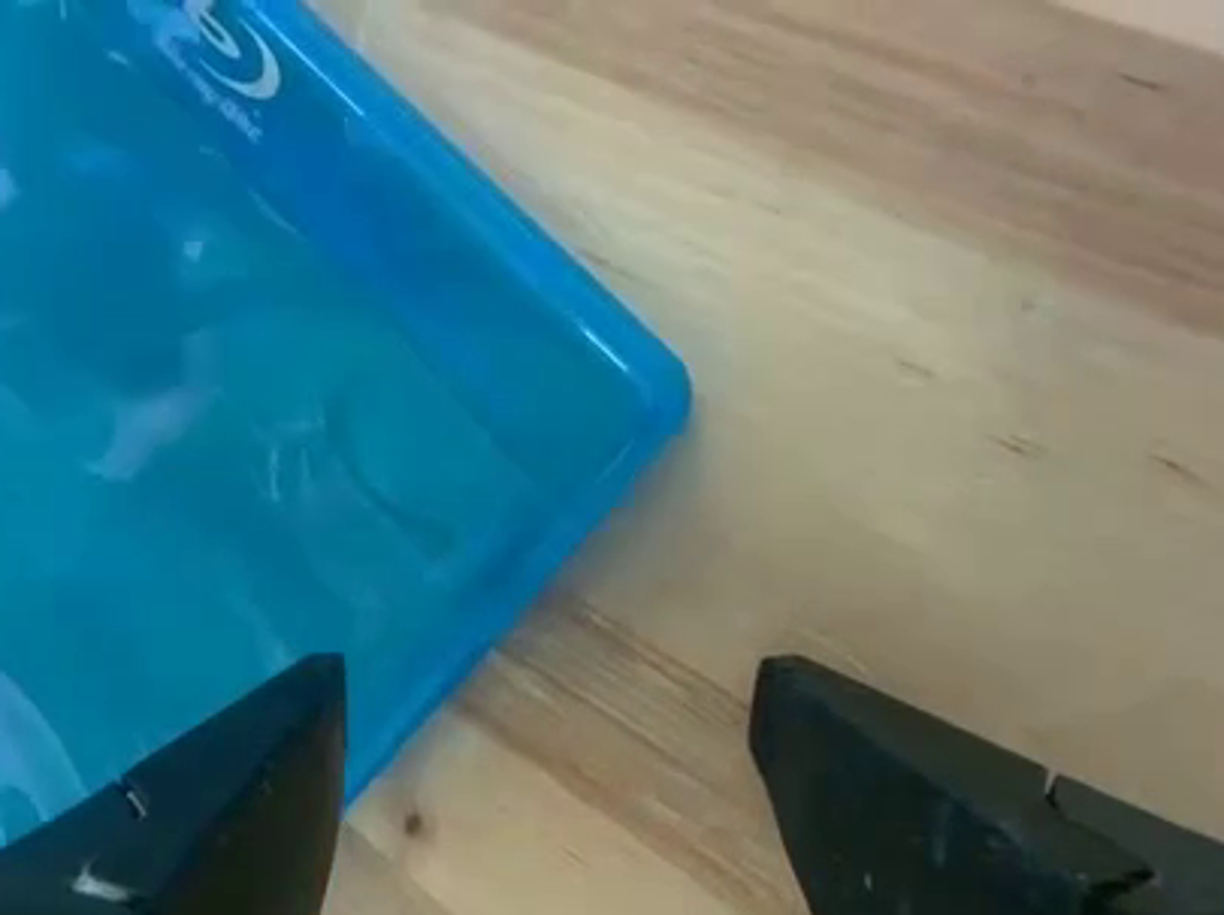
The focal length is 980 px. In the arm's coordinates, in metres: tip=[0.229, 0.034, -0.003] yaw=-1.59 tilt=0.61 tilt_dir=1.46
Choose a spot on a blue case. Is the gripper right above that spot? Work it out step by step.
Blue case: pixel (243, 412)
Spot straight below the gripper: (629, 676)
Error right in the picture ≈ -0.049 m
Error up in the picture ≈ 0.029 m
Picture right, in the arm's axes = (cos(yaw), sin(yaw)) = (cos(-1.59), sin(-1.59)) = (-0.019, -1.000)
Picture up, in the arm's axes = (-sin(yaw), cos(yaw)) = (1.000, -0.019)
Move = error right × picture right + error up × picture up = -0.049 × (-0.019, -1.000) + 0.029 × (1.000, -0.019) = (0.030, 0.048) m
Goal = tip + move = (0.229, 0.034) + (0.030, 0.048) = (0.259, 0.082) m
Length of the move = √(0.030² + 0.048²) = 0.057 m
Lined up (within 0.02 m)? 0.057 ≥ 0.02, so no
